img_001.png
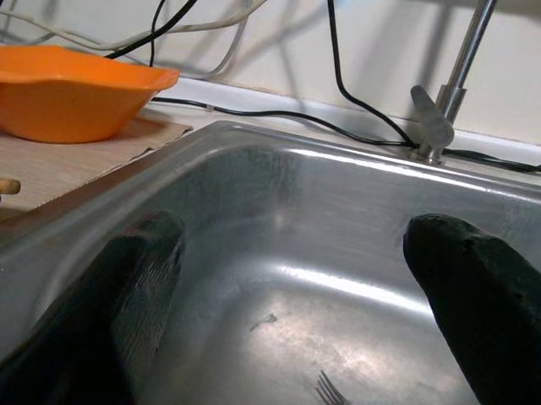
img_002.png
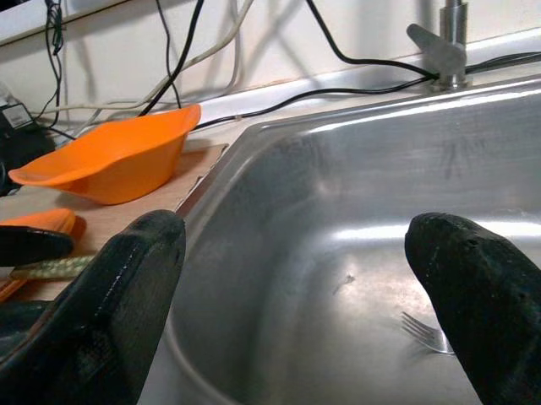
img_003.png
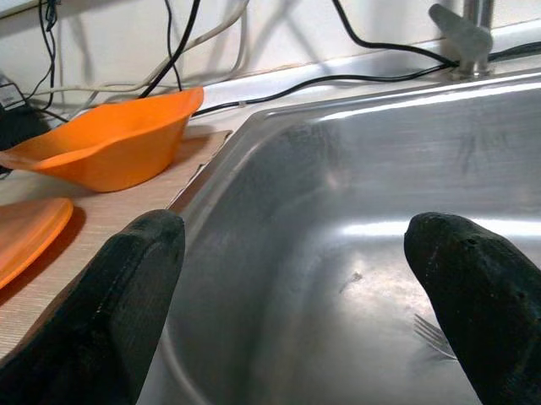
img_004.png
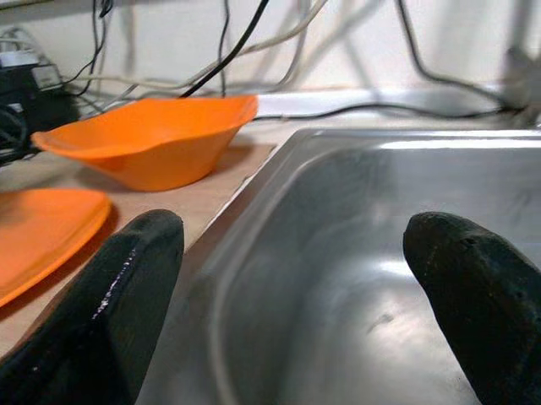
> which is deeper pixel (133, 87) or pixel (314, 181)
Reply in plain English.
Pixel (133, 87) is farther.
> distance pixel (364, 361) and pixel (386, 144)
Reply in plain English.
I get 233 mm.
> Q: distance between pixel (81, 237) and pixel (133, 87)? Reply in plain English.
Somewhere around 422 mm.
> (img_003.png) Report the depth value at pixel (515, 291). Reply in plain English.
62 mm or so.
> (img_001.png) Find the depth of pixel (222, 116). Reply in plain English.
Roughly 473 mm.
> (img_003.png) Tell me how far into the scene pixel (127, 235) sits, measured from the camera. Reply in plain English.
I'd say 75 mm.
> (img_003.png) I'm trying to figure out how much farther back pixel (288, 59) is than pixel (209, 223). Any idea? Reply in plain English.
228 mm more distance.
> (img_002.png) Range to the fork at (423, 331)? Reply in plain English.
Looks like 343 mm.
